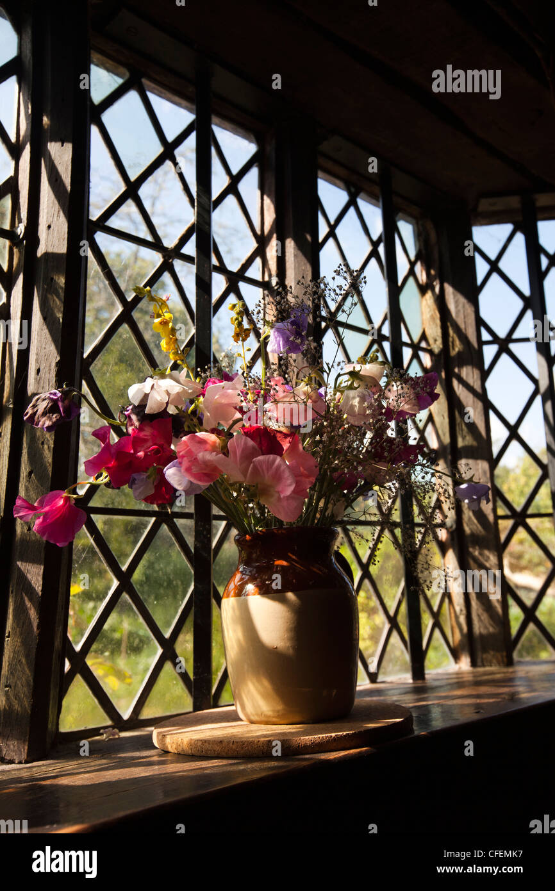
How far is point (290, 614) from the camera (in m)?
0.953
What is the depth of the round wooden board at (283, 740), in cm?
89.9
